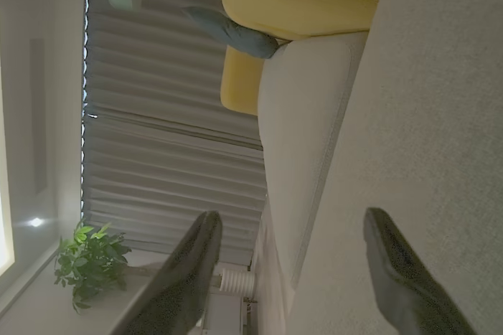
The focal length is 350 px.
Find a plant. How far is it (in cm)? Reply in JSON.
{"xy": [90, 261], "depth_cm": 334.3}
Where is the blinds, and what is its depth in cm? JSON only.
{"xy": [166, 151], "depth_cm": 396.2}
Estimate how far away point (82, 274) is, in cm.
331.0
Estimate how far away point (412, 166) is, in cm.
24.4
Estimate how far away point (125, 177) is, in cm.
404.9
